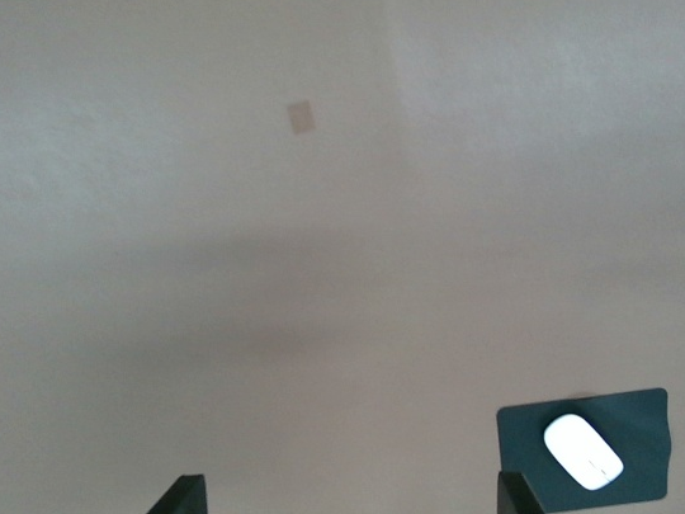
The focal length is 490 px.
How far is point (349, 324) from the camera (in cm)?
55.6
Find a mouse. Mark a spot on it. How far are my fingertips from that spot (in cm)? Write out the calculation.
Where the fingertips would meet: pixel (354, 482), depth ≈ 16.4 cm
Mouse: pixel (582, 451), depth ≈ 57.6 cm
Ahead = object depth - fingertip depth = 57.6 - 16.4 = 41.2 cm
Right of the fingertips ≈ 24.3 cm
Down from the fingertips ≈ 12.0 cm
Distance = √(ahead² + right² + down²) = √(41.2² + 24.3² + 12.0²) = 49.3 cm
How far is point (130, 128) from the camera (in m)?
0.50
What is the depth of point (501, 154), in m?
0.50
